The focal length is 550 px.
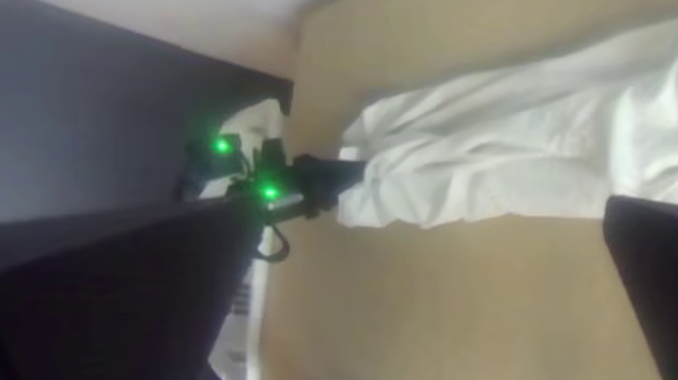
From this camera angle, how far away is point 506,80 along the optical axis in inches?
21.20

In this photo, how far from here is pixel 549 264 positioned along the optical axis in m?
0.470

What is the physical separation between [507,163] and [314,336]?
432 millimetres

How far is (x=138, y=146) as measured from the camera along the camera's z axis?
1.723m

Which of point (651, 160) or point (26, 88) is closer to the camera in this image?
point (651, 160)

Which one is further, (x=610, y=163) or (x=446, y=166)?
(x=446, y=166)

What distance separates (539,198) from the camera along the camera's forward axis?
1.543 feet

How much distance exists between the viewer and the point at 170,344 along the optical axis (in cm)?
8.4

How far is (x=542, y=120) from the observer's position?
1.530 ft

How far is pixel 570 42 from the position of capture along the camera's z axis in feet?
1.560

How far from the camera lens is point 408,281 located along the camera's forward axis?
2.089 feet

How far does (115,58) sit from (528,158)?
5.143 ft

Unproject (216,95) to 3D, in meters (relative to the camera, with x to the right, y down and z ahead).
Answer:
(-0.431, -0.316, 1.869)

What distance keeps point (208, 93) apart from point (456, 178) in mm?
1450

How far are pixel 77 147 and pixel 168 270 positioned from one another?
1.744 meters

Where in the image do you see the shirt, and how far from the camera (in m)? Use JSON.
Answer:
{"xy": [566, 125], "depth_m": 0.430}

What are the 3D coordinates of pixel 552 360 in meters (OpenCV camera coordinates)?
(0.181, 0.160, 0.452)

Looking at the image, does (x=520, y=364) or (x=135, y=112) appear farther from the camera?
(x=135, y=112)
